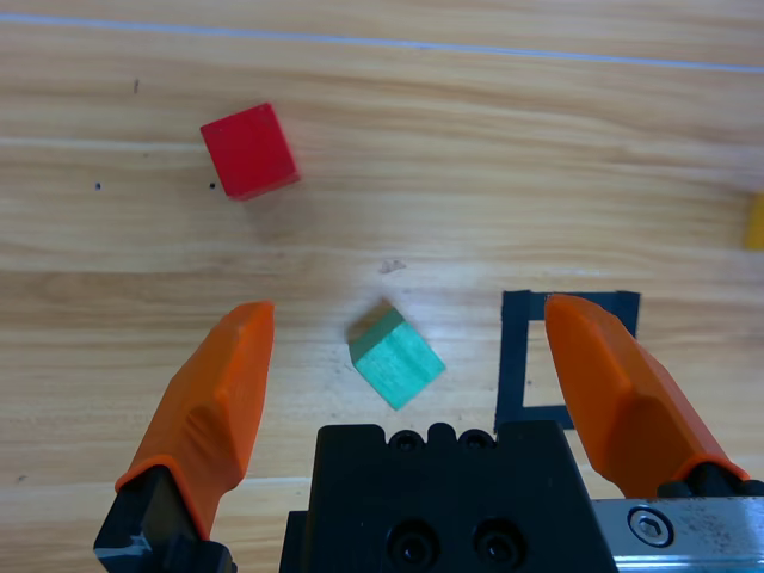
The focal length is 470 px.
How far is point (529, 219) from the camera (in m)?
0.313
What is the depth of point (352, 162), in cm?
29.5
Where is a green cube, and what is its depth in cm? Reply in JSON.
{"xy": [394, 356], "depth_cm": 27.4}
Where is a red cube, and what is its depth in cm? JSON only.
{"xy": [248, 148], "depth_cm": 24.8}
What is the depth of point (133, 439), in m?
0.303
